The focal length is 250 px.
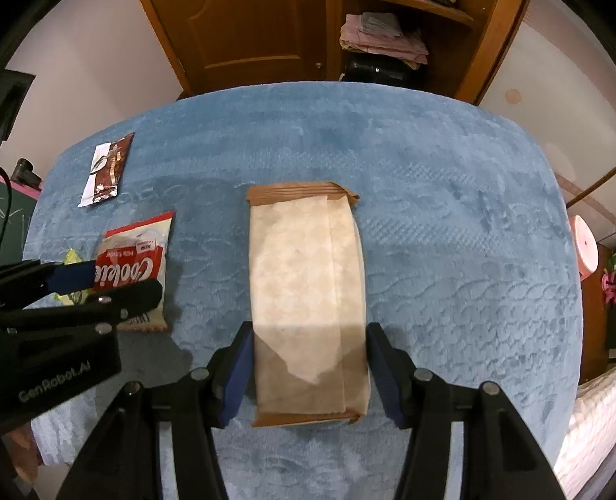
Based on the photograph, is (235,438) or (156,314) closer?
(235,438)

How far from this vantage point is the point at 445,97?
17.5 cm

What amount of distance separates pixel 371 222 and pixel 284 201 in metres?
0.052

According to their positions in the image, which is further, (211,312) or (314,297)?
(211,312)

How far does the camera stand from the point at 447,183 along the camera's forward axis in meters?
0.145

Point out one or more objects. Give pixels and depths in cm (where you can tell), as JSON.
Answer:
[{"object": "wooden door", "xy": [246, 34]}, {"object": "long tan paper packet", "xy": [306, 284], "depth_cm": 11.0}, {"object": "pink stool", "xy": [587, 249]}, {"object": "table", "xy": [449, 189], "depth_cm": 14.4}]

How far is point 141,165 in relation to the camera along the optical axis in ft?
0.556

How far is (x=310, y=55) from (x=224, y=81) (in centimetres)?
51.3

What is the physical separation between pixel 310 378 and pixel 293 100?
0.199m

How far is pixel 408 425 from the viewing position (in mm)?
56

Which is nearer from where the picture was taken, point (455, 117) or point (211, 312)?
point (211, 312)

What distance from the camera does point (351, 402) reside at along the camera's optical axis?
0.304 ft

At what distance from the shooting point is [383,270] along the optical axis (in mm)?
131

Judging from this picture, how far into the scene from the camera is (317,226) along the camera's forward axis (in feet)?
0.391

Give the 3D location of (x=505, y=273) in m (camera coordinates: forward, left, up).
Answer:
(0.124, -0.134, -0.014)

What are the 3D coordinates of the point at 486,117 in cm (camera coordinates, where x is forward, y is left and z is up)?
(16.8, -17.6, 13.6)

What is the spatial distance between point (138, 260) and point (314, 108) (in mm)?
173

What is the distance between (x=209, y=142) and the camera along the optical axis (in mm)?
168
